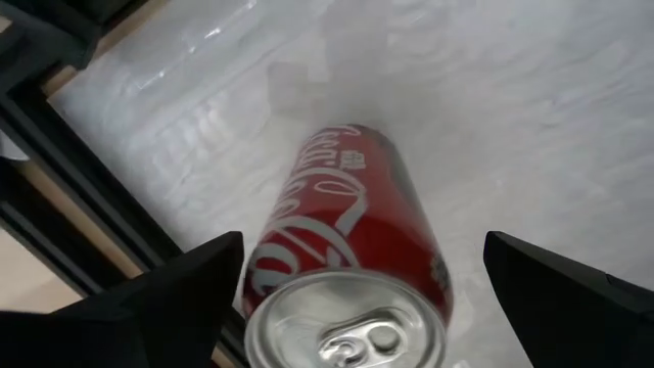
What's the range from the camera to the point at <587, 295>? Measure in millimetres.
approx. 67 mm

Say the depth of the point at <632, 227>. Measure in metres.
approx. 0.207 m

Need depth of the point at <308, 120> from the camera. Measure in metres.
approx. 0.188 m

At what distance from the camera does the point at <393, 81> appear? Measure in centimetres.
approx. 17.7 cm

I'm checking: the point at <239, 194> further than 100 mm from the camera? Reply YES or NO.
YES

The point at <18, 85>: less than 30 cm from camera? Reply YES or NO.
YES

